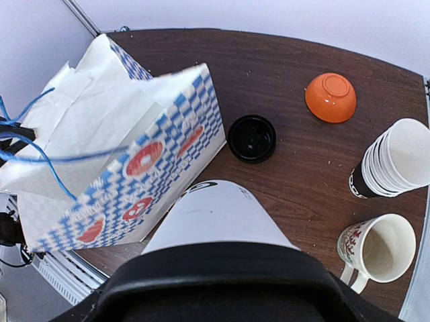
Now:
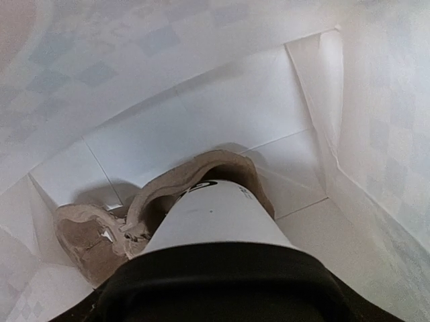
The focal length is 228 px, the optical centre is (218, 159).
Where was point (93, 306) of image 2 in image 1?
on the gripper
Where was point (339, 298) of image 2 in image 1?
on the gripper
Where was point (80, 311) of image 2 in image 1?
on the gripper
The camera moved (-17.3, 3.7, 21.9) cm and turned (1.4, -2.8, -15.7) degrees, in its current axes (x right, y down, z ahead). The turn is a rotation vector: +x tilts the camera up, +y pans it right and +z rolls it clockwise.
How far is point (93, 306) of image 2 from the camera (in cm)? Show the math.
Same point in image 1: it moves with the camera, so can't triangulate
Depth ≈ 5.9 cm
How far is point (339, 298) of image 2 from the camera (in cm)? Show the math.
Same point in image 1: it moves with the camera, so can't triangulate
Depth ≈ 6.3 cm
